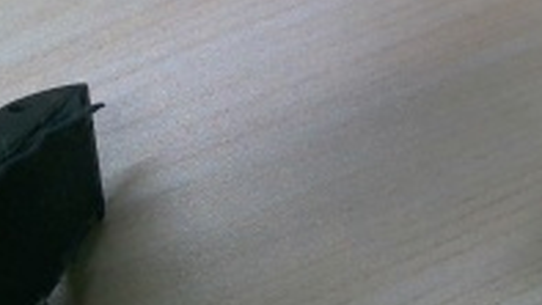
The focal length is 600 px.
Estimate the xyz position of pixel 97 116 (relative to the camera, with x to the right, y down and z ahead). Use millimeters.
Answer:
(-30, -7, 107)

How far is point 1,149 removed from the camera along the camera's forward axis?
7.1 cm

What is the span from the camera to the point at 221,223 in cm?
10.0

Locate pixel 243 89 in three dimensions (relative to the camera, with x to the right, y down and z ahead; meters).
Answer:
(-0.005, -0.012, 0.108)

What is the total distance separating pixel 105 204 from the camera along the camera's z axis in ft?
0.333

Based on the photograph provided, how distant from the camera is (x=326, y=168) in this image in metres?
0.102

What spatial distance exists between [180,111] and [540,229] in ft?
0.211

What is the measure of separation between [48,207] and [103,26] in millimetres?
49

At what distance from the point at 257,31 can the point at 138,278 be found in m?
0.048

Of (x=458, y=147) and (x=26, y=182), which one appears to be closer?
(x=26, y=182)

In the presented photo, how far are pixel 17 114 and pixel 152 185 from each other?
0.029 meters

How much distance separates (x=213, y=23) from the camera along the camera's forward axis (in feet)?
0.373

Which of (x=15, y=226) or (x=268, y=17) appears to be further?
(x=268, y=17)

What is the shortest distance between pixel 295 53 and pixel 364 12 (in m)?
0.016

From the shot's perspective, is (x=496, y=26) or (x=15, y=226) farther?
(x=496, y=26)

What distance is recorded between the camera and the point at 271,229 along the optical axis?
0.326 ft

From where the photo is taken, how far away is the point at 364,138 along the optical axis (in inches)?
4.07

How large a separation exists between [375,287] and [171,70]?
52 mm

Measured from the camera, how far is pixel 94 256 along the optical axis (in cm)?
10.0

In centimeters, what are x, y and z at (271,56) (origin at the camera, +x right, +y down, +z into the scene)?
(0.0, -1.8, 11.0)

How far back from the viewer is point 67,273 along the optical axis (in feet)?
0.324
